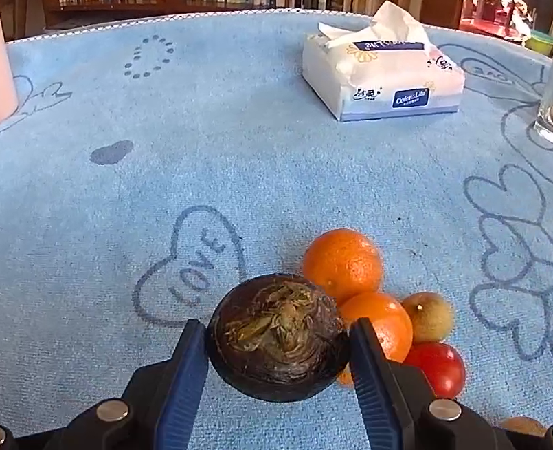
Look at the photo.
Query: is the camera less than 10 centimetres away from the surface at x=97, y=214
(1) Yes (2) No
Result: 2
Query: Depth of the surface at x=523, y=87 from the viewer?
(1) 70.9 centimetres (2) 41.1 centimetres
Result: 2
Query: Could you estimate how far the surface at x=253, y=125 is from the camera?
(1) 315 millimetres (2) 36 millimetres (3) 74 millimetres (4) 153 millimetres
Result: 1
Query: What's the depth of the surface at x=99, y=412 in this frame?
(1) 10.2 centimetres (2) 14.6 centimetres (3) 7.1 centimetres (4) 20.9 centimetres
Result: 3
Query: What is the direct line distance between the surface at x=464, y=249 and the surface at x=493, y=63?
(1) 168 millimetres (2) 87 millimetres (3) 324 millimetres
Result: 3
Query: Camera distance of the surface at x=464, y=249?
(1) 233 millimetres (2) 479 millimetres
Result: 1
